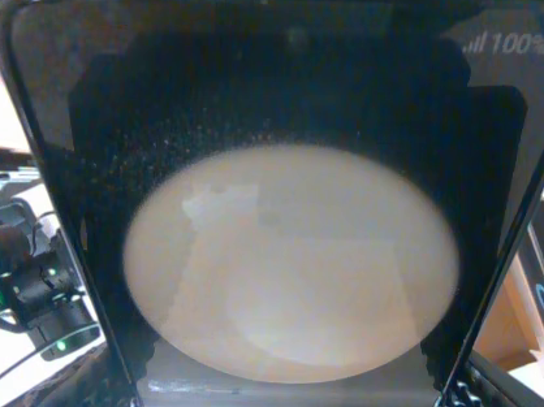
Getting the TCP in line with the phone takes 0.1 inches right and 2.2 inches up.
